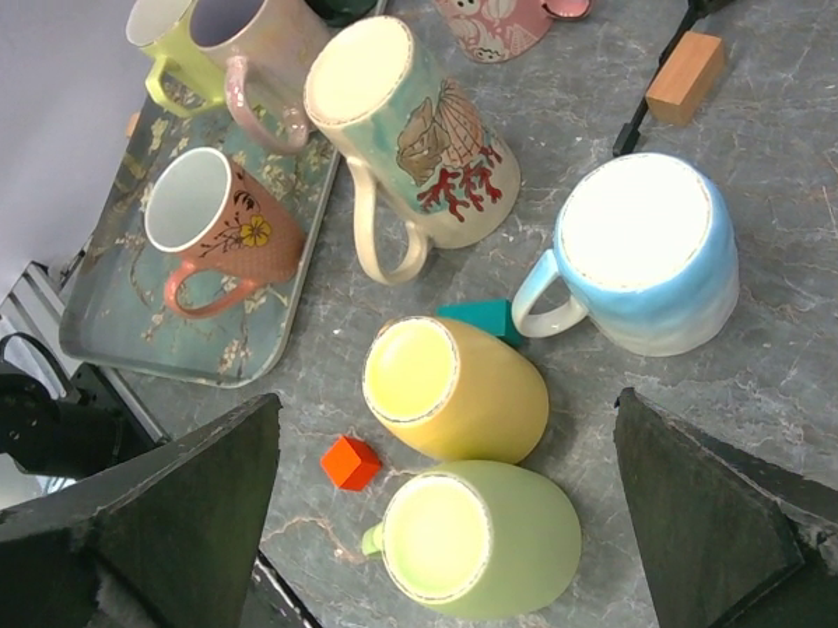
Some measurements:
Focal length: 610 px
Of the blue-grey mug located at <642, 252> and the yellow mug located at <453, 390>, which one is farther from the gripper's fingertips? The blue-grey mug
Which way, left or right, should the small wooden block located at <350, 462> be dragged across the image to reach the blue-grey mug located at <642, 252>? Right
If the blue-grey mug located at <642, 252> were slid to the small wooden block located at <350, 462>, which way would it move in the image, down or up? Down
